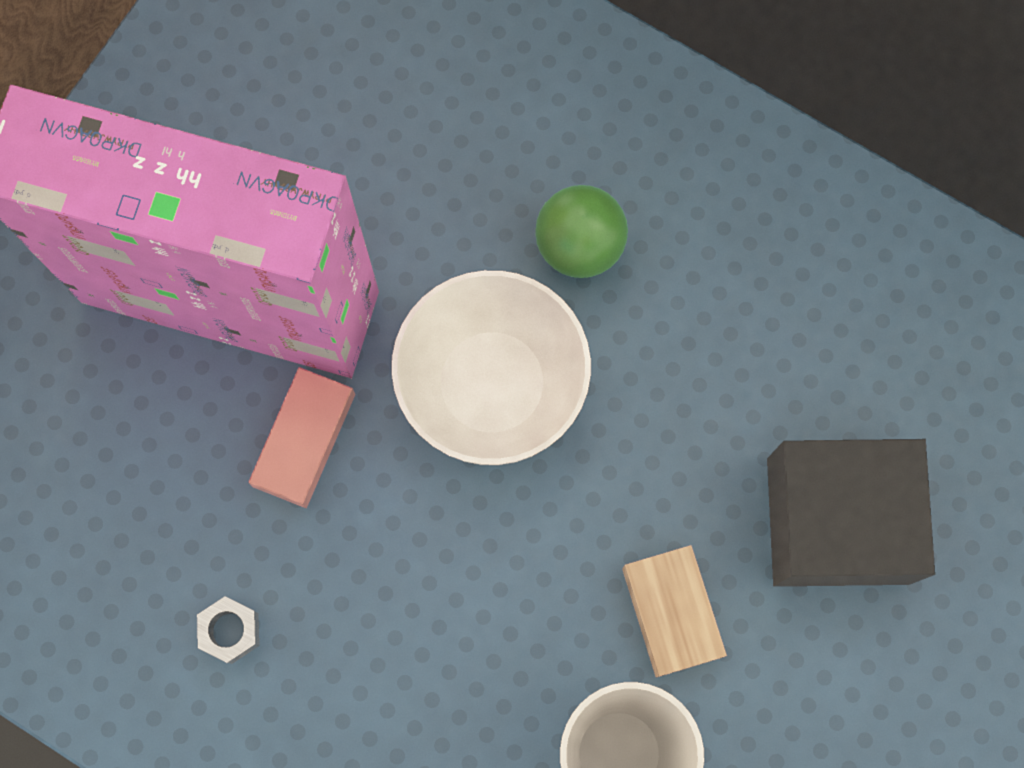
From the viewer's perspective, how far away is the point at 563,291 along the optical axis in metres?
0.962

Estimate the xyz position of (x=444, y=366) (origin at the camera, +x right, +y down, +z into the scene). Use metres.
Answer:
(-0.040, -0.010, 0.947)

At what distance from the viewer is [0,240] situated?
96.8cm

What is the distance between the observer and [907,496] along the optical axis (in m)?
0.876

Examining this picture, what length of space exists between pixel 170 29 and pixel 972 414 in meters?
0.544

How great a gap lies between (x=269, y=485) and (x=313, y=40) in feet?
0.933

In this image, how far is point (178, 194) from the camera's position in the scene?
760 millimetres

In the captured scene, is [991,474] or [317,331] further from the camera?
[991,474]

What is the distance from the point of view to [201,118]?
0.986 meters

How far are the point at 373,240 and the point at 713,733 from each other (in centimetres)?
35.3

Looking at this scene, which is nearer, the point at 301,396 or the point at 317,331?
the point at 317,331

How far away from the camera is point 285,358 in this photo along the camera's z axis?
0.948 metres

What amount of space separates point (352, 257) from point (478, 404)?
0.471ft

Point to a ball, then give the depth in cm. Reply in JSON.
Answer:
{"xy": [581, 231], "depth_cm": 91.5}

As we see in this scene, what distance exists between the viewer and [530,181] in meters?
0.977

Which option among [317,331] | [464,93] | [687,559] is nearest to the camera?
[317,331]

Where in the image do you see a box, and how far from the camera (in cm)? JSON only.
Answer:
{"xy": [188, 230], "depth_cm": 75.6}

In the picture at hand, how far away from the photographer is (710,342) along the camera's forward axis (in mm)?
956

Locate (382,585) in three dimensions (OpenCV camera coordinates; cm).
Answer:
(-7.5, 11.6, 92.4)
